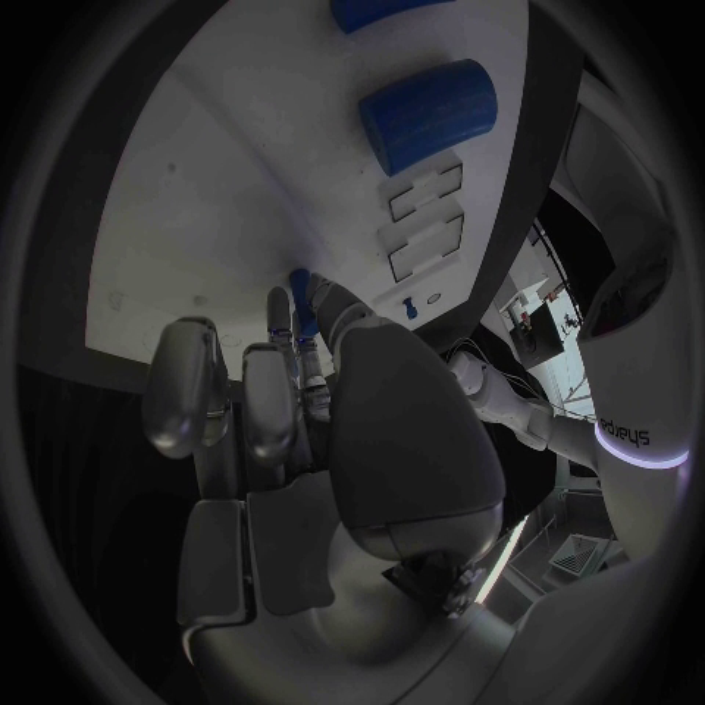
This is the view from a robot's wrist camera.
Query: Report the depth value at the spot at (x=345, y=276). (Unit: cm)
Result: approximately 17.5 cm
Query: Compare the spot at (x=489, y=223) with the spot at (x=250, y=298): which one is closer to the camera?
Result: the spot at (x=250, y=298)
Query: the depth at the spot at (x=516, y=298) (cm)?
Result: approximately 127.3 cm
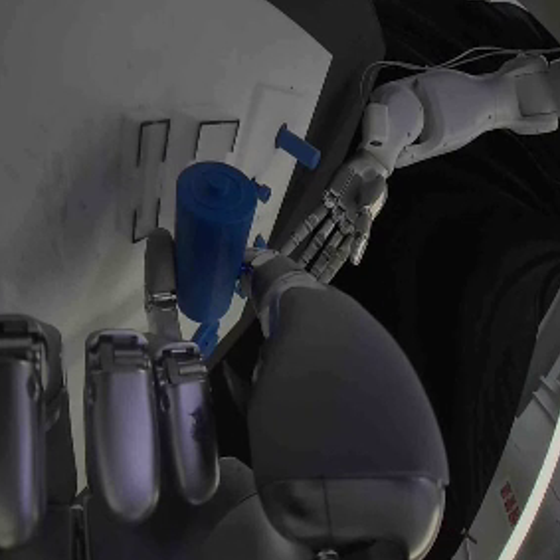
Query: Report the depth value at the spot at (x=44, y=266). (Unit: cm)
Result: approximately 9.1 cm
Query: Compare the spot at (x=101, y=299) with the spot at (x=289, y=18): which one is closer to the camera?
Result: the spot at (x=101, y=299)
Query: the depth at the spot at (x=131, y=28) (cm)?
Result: approximately 8.2 cm
